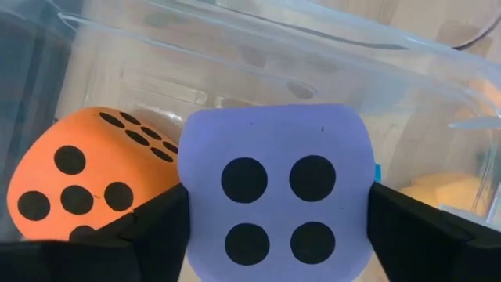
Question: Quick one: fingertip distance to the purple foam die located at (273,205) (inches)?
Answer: 0.6 inches

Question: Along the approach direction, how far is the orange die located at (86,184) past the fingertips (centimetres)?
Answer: 2.5 centimetres

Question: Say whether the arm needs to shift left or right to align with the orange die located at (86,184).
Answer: left

